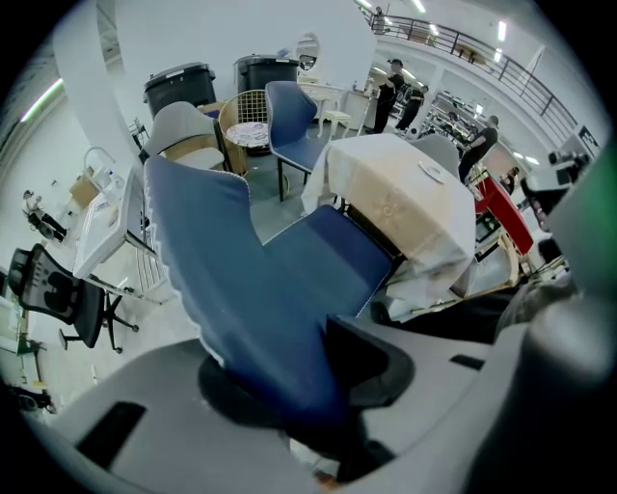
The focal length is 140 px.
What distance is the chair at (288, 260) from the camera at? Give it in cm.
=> 47.5
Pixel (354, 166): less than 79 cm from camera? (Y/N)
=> Y
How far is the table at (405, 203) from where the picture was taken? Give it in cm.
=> 37.4
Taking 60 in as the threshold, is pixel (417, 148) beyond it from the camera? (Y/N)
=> N
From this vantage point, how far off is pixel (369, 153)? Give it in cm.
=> 46.7
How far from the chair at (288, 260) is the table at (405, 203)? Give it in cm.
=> 40.6
